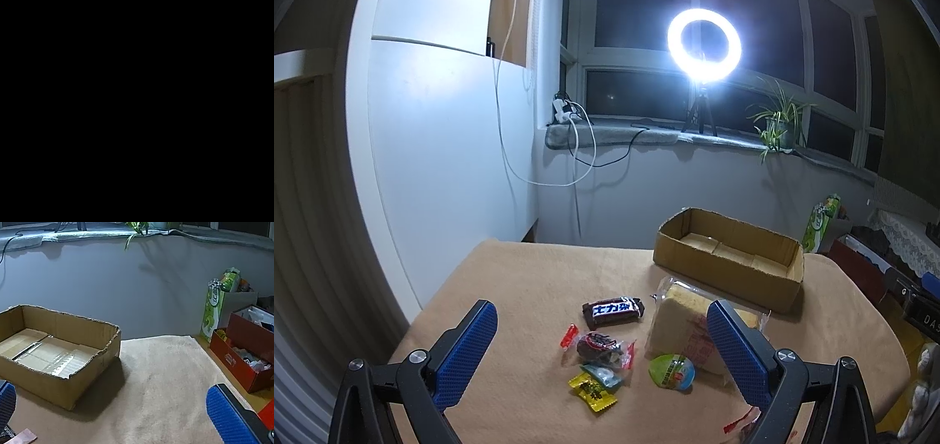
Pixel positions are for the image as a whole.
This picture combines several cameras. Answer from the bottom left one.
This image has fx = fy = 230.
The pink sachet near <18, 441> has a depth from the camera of 9.5 inches.
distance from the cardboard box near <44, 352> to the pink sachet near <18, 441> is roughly 8.2 inches
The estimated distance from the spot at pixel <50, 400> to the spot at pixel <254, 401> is 25.4 inches.
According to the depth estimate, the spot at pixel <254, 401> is 26.4 inches from the camera.
